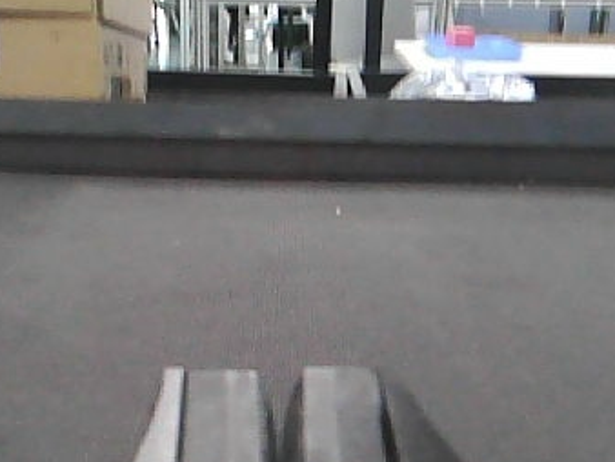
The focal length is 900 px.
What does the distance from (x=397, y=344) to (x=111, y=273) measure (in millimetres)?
226

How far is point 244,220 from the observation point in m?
0.783

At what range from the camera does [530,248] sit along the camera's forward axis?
0.738 metres

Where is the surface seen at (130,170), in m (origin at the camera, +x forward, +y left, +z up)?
(0.940, 0.187, 0.064)

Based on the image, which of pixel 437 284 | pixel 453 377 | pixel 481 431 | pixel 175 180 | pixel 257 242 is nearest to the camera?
pixel 481 431

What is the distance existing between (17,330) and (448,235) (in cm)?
36.3

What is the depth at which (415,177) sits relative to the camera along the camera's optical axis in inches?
36.74

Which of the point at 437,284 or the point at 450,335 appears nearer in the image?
the point at 450,335

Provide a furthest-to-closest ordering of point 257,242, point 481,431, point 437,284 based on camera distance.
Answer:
point 257,242 → point 437,284 → point 481,431

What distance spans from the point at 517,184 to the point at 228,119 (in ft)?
0.988

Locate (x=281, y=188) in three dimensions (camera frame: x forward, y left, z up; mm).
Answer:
(888, 26, 42)

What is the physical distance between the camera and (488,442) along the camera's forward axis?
45.7cm

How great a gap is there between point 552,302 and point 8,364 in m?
0.361

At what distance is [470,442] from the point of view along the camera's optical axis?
0.457 meters

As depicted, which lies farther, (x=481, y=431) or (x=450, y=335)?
(x=450, y=335)

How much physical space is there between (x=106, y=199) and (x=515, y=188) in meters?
0.401

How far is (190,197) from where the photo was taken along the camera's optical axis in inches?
33.63

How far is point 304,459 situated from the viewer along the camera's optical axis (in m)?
0.101

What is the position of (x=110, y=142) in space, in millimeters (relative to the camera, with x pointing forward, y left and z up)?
(934, 207, 93)

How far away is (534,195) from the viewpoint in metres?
0.882

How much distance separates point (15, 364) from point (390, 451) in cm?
45.2

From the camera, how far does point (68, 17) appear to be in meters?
0.926

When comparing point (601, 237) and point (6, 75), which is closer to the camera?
point (601, 237)
